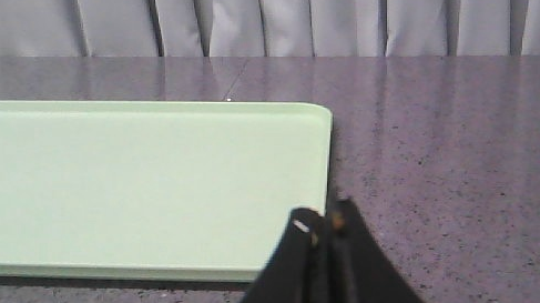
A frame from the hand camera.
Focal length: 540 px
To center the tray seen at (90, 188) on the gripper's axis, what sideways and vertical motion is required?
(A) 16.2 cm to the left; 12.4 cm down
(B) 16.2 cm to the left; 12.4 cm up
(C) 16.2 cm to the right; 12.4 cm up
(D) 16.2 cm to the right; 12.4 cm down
(A)
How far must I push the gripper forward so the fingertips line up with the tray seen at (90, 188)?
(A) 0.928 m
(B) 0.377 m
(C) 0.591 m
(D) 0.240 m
(D)
